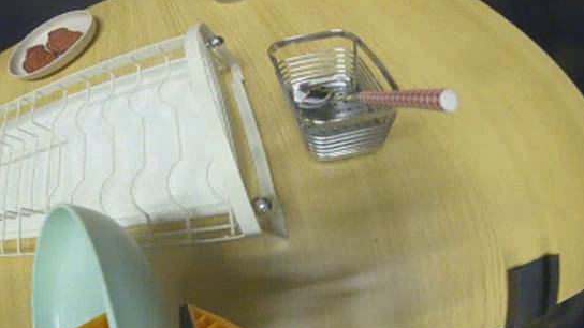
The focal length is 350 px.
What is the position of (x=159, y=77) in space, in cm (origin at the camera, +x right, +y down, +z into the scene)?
(-15.2, -12.3, 39.4)

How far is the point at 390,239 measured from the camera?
0.293 metres

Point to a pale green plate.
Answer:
[105, 308]

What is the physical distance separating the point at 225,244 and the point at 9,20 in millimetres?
761

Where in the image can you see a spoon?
(393,99)

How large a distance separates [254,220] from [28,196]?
345 millimetres

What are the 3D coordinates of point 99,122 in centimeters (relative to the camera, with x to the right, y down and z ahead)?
(-23.2, -6.3, 38.3)

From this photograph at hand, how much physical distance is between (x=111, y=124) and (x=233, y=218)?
20.8 centimetres

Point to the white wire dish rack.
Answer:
(116, 147)

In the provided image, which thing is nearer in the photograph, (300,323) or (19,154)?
(300,323)

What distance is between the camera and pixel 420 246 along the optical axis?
11.39 inches

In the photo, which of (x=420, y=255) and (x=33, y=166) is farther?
(x=33, y=166)

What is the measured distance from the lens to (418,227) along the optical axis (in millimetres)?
295

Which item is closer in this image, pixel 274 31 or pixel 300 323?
pixel 300 323

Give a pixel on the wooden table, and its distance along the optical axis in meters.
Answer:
[417, 221], 0.296 meters

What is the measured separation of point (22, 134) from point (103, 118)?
16.1cm

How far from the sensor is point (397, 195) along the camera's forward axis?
12.00 inches

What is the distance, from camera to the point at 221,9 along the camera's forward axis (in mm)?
448

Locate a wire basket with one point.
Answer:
[332, 99]

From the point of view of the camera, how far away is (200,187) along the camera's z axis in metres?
0.329

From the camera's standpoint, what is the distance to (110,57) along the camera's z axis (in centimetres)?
45.0

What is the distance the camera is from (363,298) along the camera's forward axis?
28.1 centimetres
